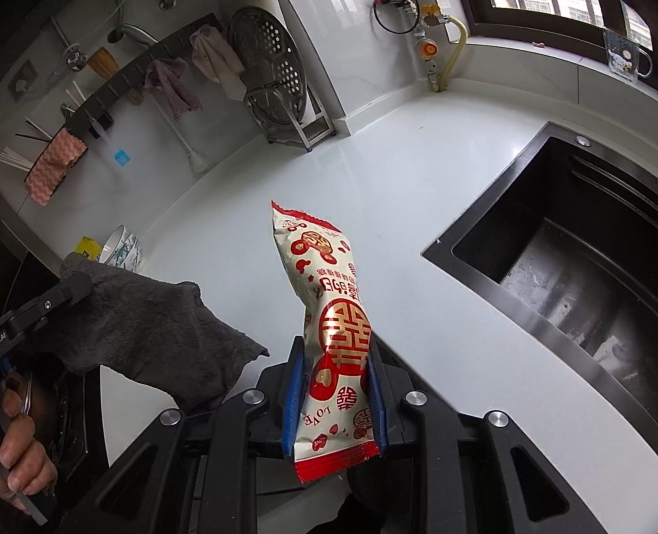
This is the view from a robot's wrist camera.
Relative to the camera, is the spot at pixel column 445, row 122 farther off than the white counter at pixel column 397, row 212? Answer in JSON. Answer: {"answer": true}
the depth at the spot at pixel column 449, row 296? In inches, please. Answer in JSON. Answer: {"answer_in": 9}
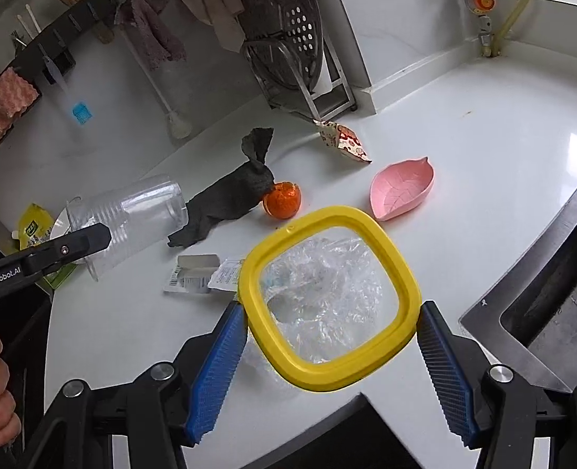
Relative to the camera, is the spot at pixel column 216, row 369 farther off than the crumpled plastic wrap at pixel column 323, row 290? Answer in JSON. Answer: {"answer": false}
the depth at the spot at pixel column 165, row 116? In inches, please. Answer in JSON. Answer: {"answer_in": 23}
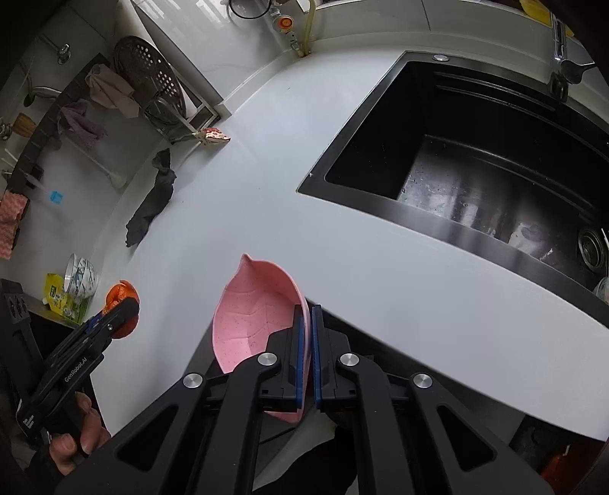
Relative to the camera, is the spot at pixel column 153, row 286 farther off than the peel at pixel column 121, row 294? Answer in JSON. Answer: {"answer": true}
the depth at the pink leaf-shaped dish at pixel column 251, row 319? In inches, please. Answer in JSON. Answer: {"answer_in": 6}
